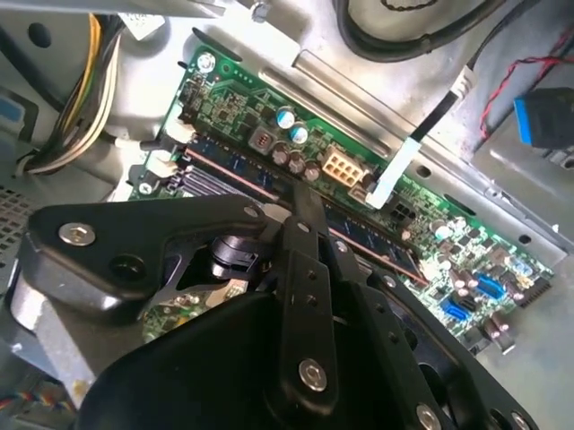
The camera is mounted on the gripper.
Q: Tell me the distance from the camera to point (218, 238).
A: 10.3 centimeters
Q: Tell me the distance from the camera to point (248, 329).
A: 7.6 centimeters
Q: Tell me the distance from the camera to point (61, 239).
A: 6.7 centimeters
